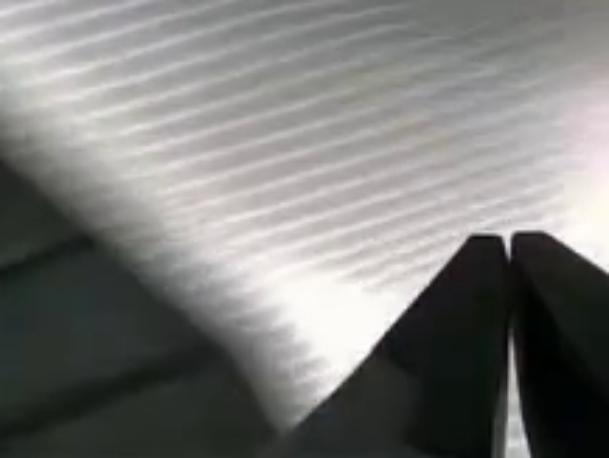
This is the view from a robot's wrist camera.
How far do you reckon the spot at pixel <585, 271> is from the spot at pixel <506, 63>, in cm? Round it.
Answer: 8 cm
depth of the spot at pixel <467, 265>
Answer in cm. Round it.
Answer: 9 cm
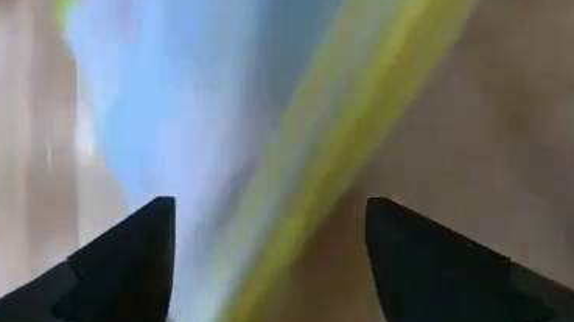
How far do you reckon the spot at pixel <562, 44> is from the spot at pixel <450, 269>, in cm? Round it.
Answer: 8 cm
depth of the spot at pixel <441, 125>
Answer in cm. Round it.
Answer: 14 cm
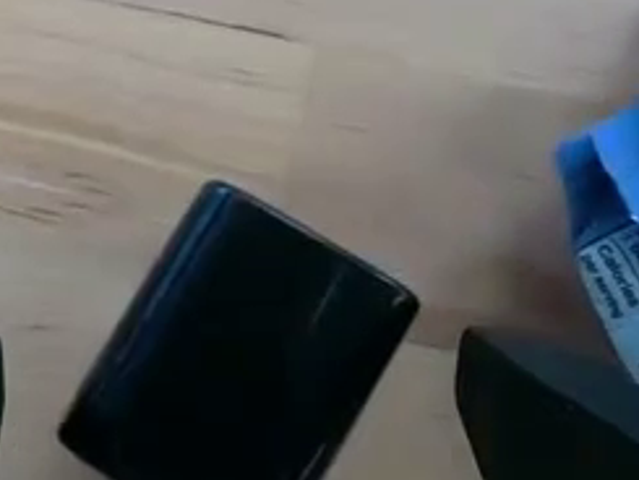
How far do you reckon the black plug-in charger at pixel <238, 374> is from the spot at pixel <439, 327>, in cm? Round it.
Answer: 4 cm
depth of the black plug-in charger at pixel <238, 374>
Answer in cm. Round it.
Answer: 11 cm
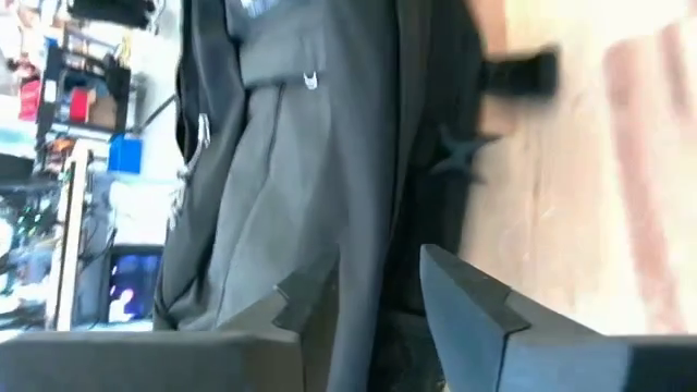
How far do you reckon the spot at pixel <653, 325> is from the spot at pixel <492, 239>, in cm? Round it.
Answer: 8 cm
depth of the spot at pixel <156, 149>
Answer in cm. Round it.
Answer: 326 cm
